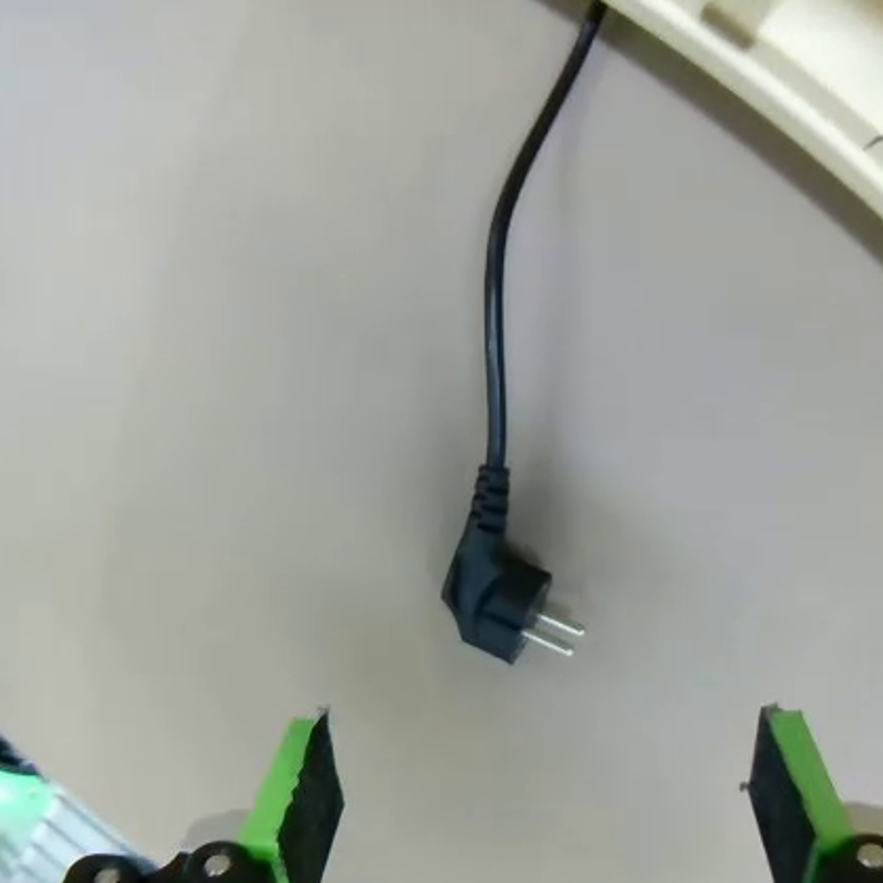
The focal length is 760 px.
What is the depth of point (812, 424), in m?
0.286
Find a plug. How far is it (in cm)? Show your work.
Pixel: (494, 591)
Endpoints: (443, 599), (525, 561)
Span in the image = sqrt((525 - 443)^2 + (599 - 561)^2) = 90 px
Real span ≈ 3.2 cm
Distance from the camera = focal length * real span / span in the image = 760 * 3.2 / 90 = 27.0 cm
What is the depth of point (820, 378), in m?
0.284
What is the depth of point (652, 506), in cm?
28.9
